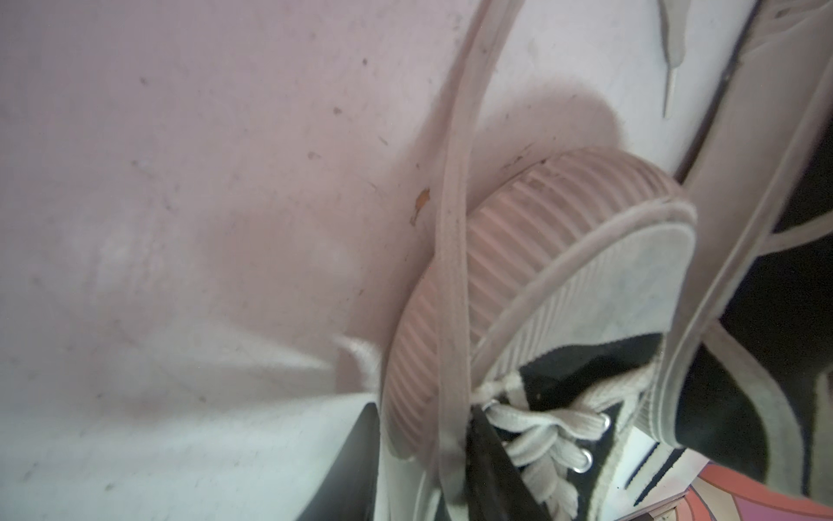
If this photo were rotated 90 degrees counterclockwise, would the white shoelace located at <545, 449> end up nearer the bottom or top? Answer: top
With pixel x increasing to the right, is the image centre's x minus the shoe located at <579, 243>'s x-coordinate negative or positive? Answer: negative
